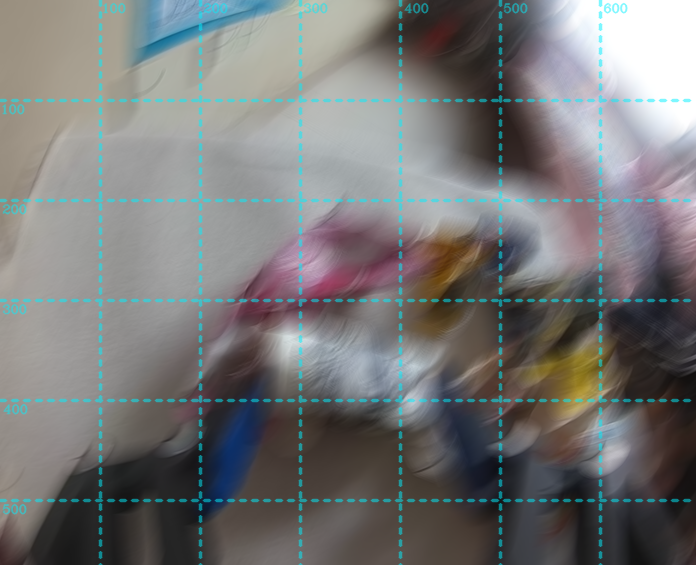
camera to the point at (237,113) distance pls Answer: approx. 688mm
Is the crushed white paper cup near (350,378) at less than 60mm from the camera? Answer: no
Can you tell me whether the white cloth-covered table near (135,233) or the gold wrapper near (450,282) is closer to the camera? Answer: the white cloth-covered table
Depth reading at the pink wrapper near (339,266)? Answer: approx. 163mm
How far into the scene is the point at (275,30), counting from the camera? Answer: approx. 550mm
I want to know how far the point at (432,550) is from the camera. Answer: approx. 145mm
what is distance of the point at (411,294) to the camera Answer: approx. 217mm
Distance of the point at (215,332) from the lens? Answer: approx. 156mm
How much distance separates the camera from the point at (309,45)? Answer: approx. 784mm
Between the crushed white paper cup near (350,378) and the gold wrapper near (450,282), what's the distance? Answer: approx. 103mm
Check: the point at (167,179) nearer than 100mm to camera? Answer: no
